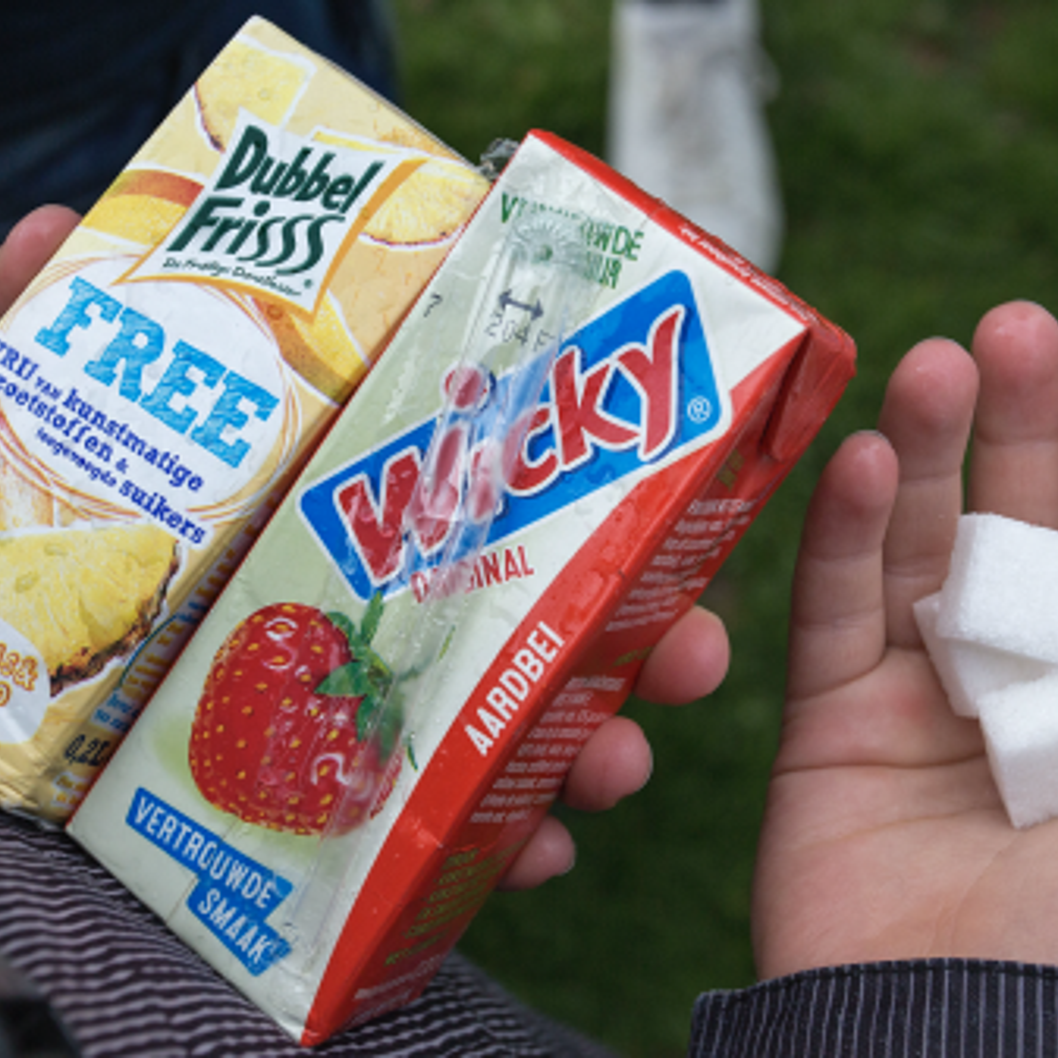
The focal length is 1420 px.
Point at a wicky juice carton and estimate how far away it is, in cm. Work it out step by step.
Position in the image: (459, 588)
Edge pixels: (208, 959), (704, 237)
Size in the image = √((704 − 208)² + (959 − 237)²) = 876 px
Physical size ≈ 11.1 cm
Depth = focal length × physical size / size in the image = 1420 × 11.1 / 876 = 18.0 cm
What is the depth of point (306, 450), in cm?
18.4
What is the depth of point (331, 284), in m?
0.185
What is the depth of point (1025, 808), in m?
0.205
